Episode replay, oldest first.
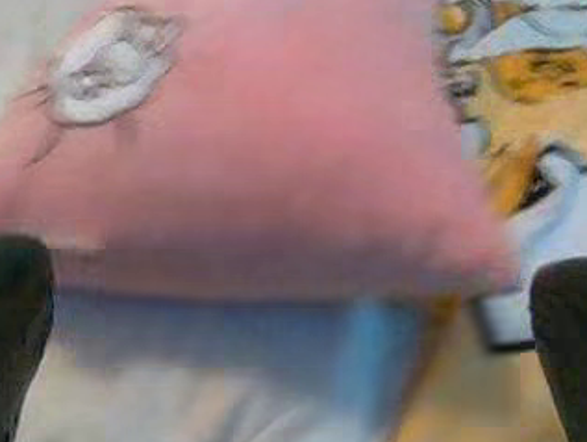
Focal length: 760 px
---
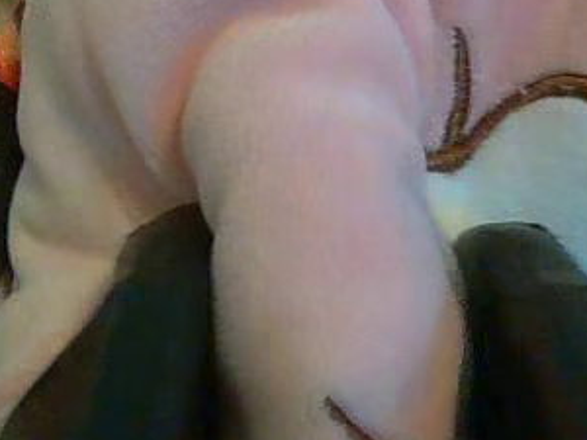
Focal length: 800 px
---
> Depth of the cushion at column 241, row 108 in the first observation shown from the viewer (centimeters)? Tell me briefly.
About 32.4 centimetres from the camera.
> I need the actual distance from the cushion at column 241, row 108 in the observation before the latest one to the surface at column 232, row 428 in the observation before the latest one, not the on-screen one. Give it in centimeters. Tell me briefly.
Approximately 14.6 centimetres.
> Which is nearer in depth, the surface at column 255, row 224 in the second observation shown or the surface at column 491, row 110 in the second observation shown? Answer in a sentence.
The surface at column 255, row 224 in the second observation shown is closer to the camera.
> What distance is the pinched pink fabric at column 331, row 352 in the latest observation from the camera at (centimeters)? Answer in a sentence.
The pinched pink fabric at column 331, row 352 in the latest observation sits about 6.8 centimetres away.
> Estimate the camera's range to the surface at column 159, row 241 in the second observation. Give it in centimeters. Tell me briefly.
About 7.9 centimetres.
